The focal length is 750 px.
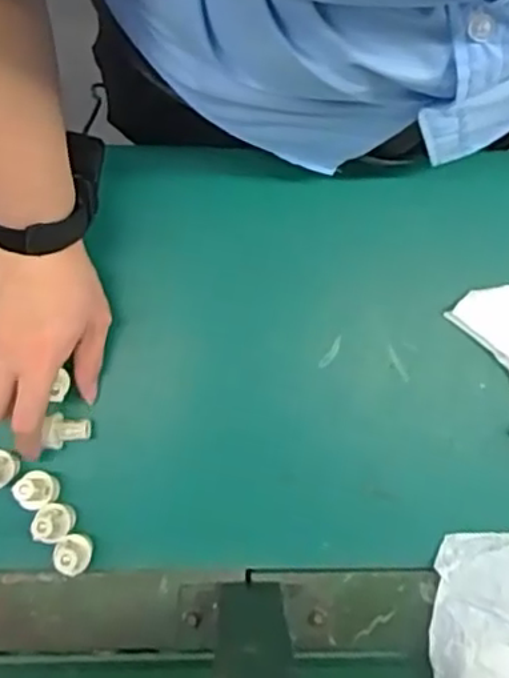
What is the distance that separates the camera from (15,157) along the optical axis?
422 mm

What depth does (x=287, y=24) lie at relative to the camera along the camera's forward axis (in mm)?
312

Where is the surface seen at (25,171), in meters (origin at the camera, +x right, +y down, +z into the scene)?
(-0.134, -0.100, 0.432)

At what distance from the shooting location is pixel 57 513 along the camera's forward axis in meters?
0.54

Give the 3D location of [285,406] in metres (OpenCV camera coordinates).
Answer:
(0.024, 0.044, 0.571)

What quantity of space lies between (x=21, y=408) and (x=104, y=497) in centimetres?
9.5

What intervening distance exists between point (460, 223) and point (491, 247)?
2.9 cm

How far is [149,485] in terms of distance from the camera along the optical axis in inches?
22.30

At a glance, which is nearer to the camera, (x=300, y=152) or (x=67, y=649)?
(x=300, y=152)

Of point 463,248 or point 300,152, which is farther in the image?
point 463,248

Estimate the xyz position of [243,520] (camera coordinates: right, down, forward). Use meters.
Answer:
(-0.007, 0.118, 0.563)

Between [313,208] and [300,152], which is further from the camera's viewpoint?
[313,208]

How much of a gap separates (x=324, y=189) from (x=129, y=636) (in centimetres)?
33.8

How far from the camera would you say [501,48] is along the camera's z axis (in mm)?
303

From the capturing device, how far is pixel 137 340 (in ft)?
1.89

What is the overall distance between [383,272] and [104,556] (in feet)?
0.92

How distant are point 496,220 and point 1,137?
14.56 inches

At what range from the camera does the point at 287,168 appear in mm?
568

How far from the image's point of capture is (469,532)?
1.842 feet

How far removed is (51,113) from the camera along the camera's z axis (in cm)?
42.1

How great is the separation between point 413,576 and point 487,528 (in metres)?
0.06
